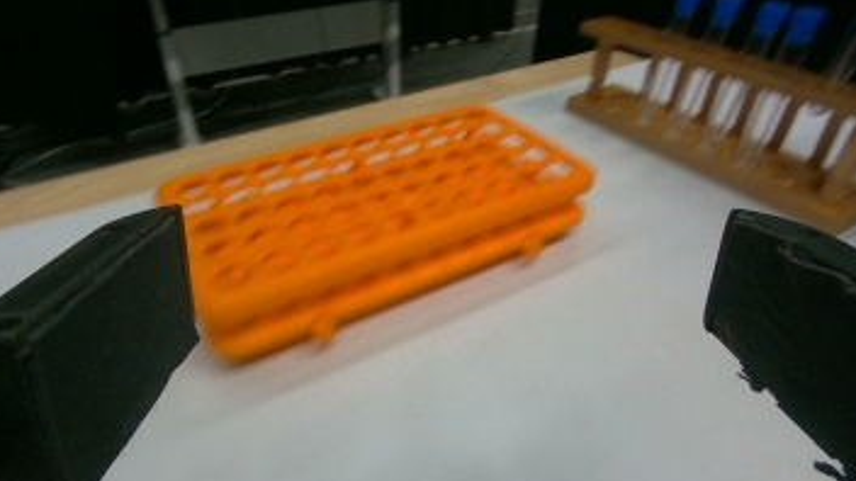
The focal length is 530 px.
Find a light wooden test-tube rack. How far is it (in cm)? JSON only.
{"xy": [813, 188], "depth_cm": 36.8}
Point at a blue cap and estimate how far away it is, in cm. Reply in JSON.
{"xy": [808, 15], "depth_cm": 33.7}
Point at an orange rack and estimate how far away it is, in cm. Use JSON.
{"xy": [336, 224], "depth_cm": 27.9}
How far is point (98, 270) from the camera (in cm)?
6.7
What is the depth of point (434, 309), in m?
0.294
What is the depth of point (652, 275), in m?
0.316
